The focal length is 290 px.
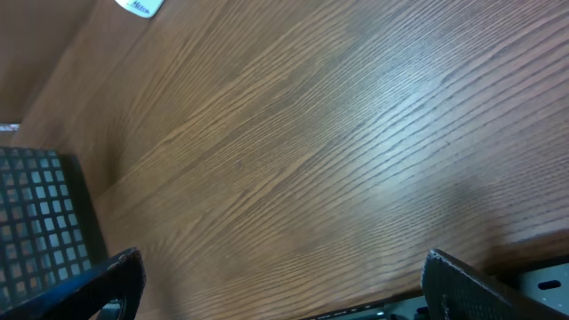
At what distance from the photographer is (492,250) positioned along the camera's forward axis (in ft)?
0.956

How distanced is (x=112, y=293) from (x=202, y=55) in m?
0.461

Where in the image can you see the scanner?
[140,6]

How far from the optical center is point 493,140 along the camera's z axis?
0.285 m

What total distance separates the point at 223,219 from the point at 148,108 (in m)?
0.269

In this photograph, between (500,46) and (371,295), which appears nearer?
(500,46)

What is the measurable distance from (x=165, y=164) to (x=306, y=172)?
29.3 cm

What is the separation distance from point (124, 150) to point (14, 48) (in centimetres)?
39.5

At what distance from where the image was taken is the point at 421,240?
325 mm

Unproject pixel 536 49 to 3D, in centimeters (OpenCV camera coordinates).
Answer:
(23.6, -10.2, 26.5)

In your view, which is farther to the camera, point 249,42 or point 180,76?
point 180,76

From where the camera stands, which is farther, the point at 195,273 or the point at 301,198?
the point at 195,273

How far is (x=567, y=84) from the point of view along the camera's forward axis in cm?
25.6

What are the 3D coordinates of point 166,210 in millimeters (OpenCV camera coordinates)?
(-220, 98, 550)

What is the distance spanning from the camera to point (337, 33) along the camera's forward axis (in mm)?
361

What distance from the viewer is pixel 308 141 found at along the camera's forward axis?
390 mm

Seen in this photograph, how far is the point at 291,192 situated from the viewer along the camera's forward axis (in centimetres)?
40.9

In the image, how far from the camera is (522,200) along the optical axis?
0.276 meters
